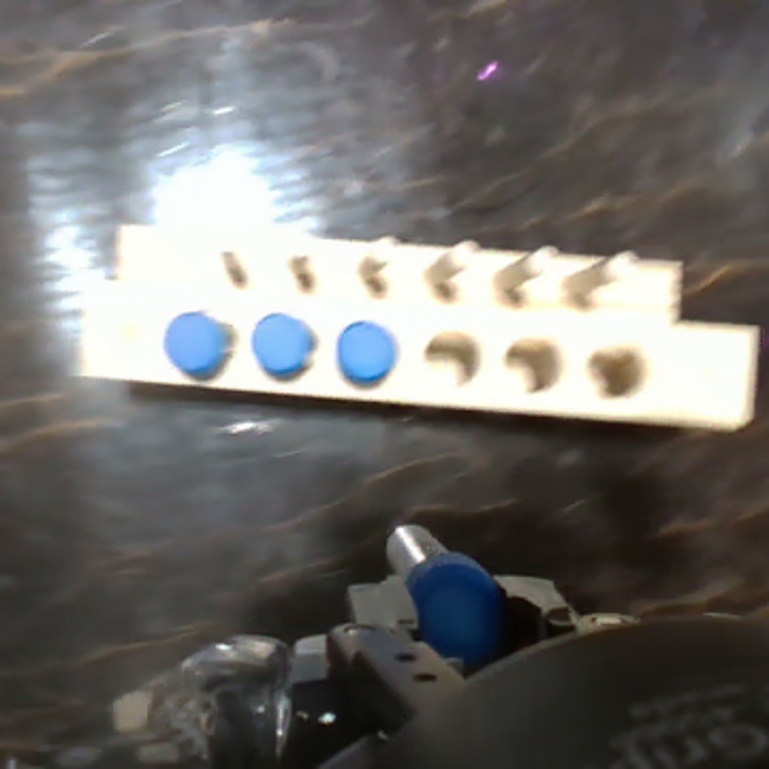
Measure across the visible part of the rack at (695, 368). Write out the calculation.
Real span ≈ 23.4 cm
Opposite edges: (94, 296), (756, 348)
Span in the image = √((756 - 94)² + (348 - 296)²) = 664 px
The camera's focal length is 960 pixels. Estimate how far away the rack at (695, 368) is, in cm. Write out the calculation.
Depth = focal length · real span / span in the image = 960 · 23.4 / 664 = 33.8 cm
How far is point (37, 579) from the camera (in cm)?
42.6
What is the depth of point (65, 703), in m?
0.429
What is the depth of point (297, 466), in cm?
42.6
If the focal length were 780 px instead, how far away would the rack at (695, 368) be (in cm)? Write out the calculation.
Depth = focal length · real span / span in the image = 780 · 23.4 / 664 = 27.5 cm
